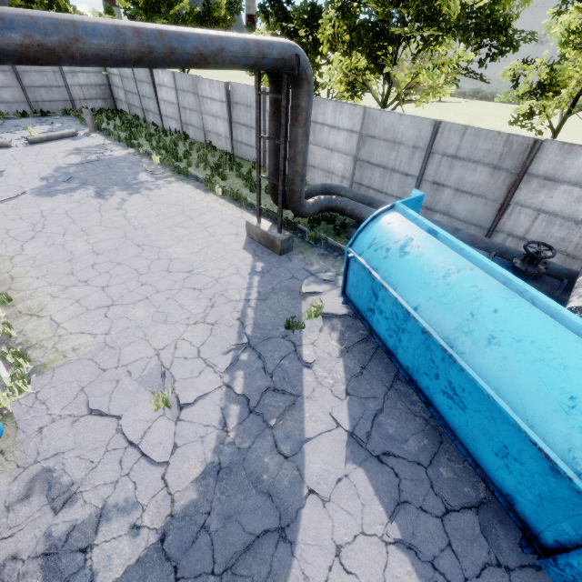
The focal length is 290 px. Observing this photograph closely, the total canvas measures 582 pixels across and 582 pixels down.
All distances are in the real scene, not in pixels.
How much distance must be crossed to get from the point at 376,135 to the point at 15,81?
27.8 m

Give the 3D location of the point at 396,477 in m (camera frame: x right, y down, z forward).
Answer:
(1.70, 3.01, 4.68)

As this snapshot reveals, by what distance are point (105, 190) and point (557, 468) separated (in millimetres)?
15840

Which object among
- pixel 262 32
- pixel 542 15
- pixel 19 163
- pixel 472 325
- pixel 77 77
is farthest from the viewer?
pixel 542 15

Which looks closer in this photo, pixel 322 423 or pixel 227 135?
pixel 322 423

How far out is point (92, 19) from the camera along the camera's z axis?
4.14 m

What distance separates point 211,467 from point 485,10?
53.4 feet

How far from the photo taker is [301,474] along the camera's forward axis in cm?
460

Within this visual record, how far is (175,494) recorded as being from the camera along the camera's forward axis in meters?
4.33

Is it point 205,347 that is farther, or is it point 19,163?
point 19,163

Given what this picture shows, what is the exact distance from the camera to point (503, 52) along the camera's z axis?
11.0 metres

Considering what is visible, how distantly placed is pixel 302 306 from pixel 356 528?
4.59m

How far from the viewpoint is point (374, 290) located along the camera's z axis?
5797mm

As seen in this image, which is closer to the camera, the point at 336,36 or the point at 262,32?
the point at 336,36

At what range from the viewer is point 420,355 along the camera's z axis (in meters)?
4.91

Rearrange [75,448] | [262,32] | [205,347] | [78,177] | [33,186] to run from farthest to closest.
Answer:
[262,32] > [78,177] > [33,186] > [205,347] > [75,448]

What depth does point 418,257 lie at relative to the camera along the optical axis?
510 centimetres

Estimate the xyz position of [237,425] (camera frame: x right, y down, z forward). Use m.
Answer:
(-0.95, 2.39, 5.18)

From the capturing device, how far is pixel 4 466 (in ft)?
14.6

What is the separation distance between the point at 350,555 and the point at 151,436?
347 cm

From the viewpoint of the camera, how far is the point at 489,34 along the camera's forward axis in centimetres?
1170

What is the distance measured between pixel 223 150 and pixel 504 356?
60.7 feet

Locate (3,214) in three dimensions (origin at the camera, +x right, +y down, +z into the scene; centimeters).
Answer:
(-1042, -278, 1053)
